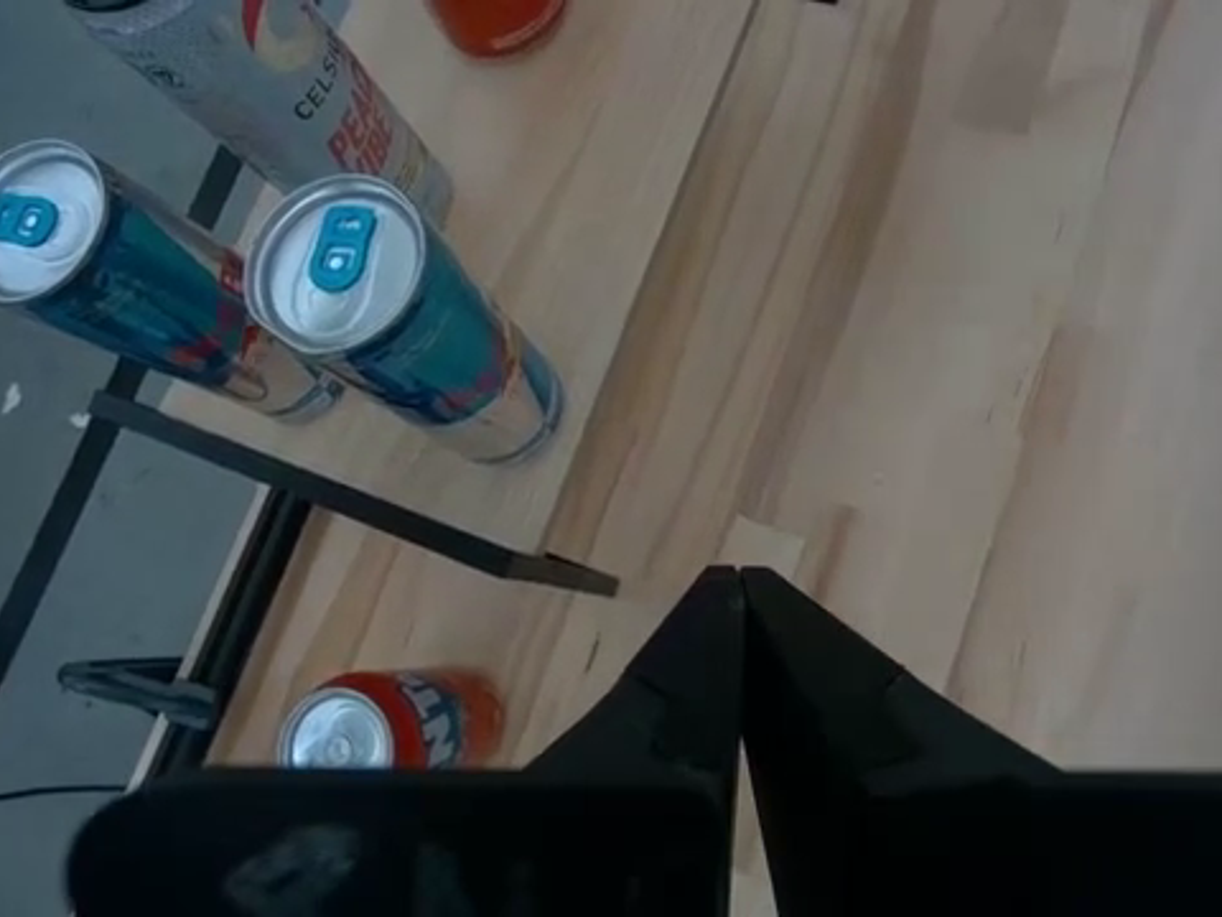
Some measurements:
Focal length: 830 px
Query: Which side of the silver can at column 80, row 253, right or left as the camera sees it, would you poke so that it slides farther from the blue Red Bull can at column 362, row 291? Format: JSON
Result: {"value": "right"}
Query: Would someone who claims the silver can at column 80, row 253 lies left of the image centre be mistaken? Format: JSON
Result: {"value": "no"}
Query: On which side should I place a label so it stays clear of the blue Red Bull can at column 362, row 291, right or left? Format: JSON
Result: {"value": "right"}
